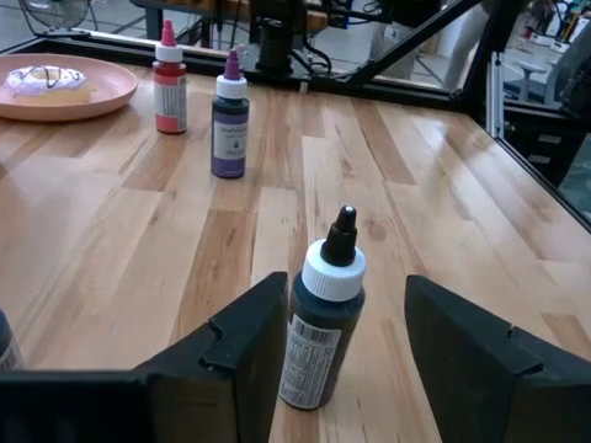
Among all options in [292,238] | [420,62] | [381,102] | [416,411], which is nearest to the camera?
[416,411]

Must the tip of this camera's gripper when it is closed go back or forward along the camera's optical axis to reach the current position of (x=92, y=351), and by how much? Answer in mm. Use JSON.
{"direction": "forward", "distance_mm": 120}

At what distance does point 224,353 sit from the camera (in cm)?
6.3

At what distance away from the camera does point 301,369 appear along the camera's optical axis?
19.4cm

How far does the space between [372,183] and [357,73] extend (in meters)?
0.327

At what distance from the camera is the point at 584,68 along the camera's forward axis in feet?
2.153

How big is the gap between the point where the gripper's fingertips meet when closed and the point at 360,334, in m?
0.165

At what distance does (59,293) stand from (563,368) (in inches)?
10.92

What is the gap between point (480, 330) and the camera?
0.072 m

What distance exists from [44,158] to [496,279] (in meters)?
0.429

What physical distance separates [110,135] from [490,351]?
464 mm

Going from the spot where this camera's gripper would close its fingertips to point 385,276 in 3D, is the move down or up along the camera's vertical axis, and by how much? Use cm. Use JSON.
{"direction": "down", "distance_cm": 2.3}

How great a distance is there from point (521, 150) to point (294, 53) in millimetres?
437

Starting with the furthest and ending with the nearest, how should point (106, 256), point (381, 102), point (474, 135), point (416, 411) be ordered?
point (381, 102), point (474, 135), point (106, 256), point (416, 411)

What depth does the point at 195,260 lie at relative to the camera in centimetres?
30.1

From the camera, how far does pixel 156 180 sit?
386 mm

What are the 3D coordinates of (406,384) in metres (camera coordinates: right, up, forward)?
(0.067, -0.098, 0.233)

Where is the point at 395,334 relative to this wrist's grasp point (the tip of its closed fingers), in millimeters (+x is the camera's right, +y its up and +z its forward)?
(51, -56, 156)

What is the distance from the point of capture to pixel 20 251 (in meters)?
0.286

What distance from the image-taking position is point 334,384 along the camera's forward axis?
0.678ft

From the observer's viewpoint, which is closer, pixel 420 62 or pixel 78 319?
pixel 78 319

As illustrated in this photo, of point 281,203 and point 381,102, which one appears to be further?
point 381,102

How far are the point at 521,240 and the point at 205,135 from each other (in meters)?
0.367

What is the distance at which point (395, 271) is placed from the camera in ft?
1.048

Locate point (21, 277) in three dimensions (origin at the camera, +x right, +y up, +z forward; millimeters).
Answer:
(-178, -36, 267)

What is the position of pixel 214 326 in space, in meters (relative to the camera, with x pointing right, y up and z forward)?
(-0.015, -0.019, 0.074)
